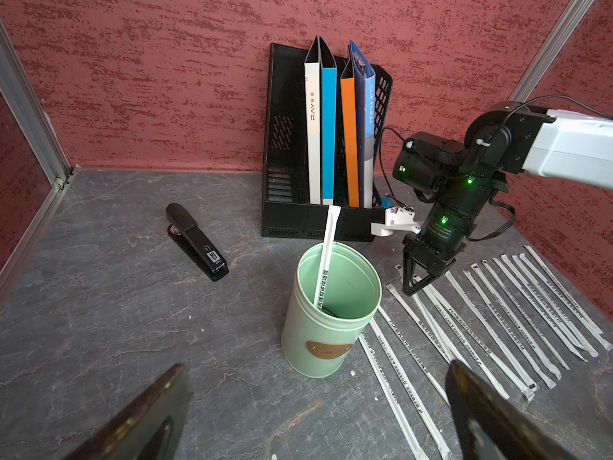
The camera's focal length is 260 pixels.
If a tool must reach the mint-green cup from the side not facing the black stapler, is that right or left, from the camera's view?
right

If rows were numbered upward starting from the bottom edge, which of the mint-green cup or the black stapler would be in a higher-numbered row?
the black stapler

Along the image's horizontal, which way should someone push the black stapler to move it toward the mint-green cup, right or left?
right

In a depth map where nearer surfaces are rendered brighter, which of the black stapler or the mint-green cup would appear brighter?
the mint-green cup

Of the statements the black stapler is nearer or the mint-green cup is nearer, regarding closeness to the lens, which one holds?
the mint-green cup is nearer

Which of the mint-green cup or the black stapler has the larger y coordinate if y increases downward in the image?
the mint-green cup

